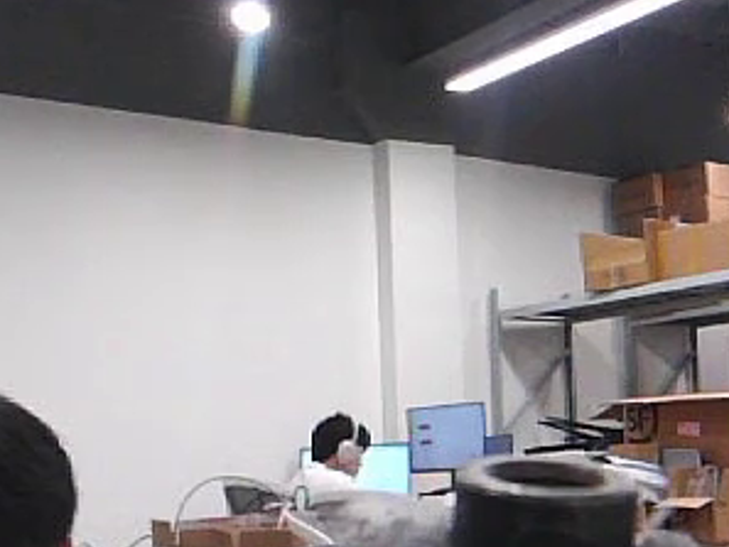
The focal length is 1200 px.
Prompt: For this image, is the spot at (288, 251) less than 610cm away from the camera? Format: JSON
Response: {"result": true}

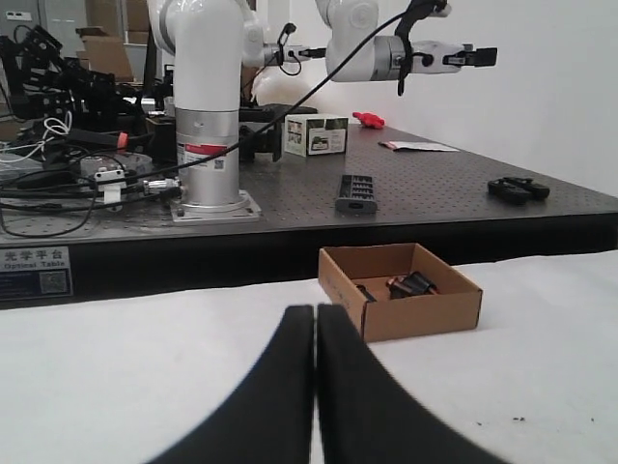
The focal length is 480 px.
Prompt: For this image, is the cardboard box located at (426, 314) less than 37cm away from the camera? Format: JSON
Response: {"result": false}

